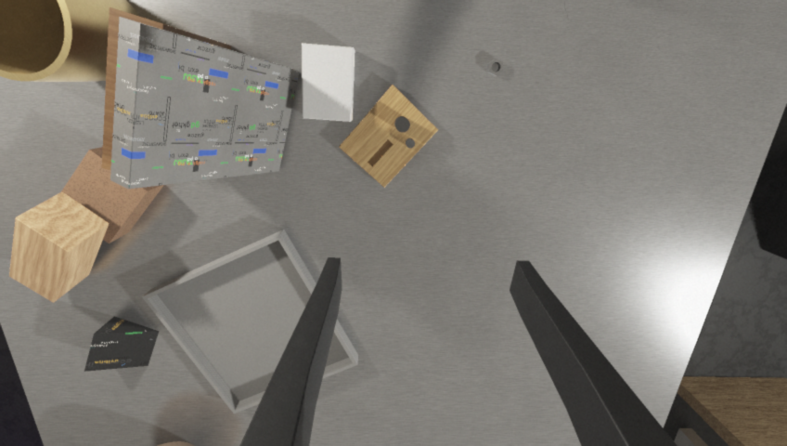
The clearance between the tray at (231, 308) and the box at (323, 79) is 12.2 centimetres.
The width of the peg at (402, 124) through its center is 1.4 centimetres.
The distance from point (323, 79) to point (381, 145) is 8.0 centimetres.
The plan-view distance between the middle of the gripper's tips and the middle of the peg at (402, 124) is 5.2 centimetres.
